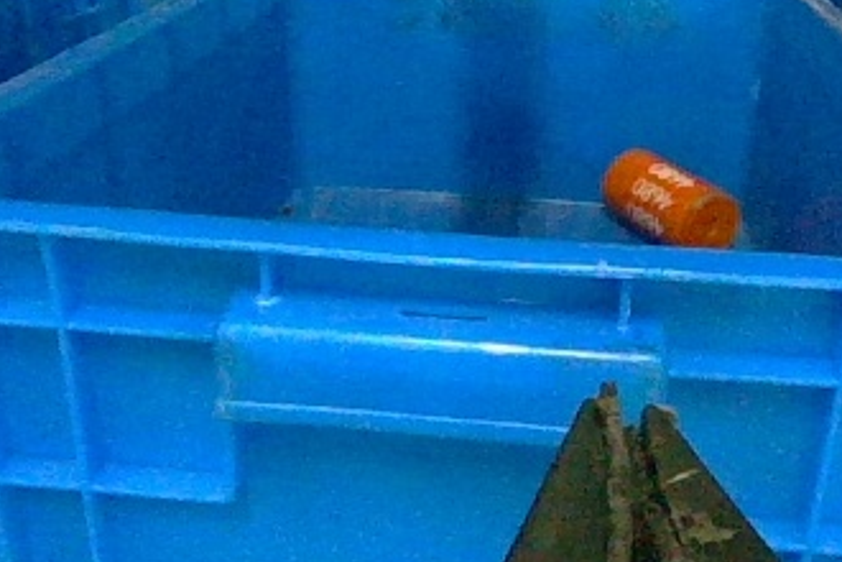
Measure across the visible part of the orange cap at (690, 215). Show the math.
Real span ≈ 8.5 cm
Edge pixels: (609, 174), (736, 238)
Apparent span = sqrt((736 - 609)^2 + (238 - 174)^2) = 142 px
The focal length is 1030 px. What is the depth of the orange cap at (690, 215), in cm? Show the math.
Distance = focal length * real span / apparent span = 1030 * 8.5 / 142 = 61.7 cm
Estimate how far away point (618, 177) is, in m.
0.62
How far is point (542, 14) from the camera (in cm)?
62.8
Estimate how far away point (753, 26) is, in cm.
61.8
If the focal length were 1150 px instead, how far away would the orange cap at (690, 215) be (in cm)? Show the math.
Distance = focal length * real span / apparent span = 1150 * 8.5 / 142 = 68.8 cm
